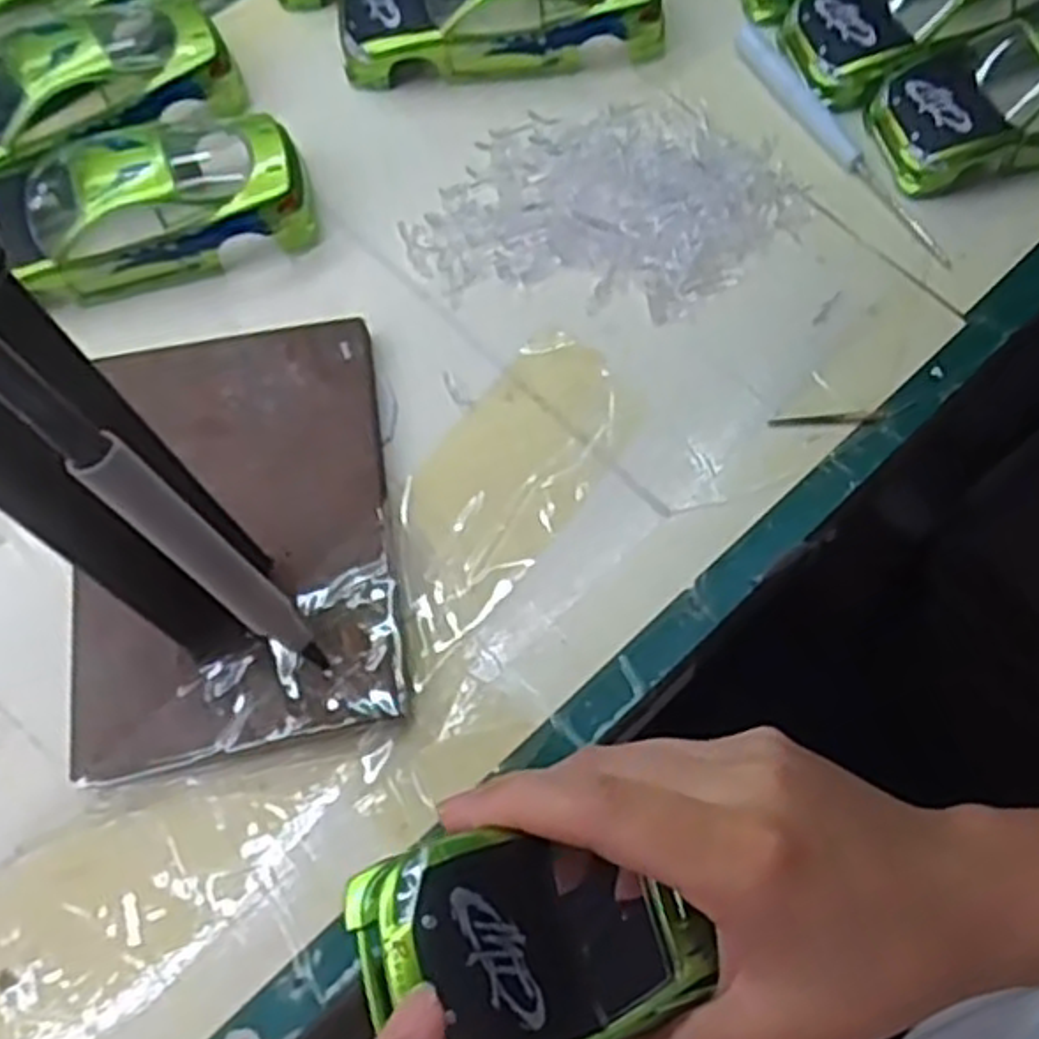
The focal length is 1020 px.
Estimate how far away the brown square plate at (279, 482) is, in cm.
33.9
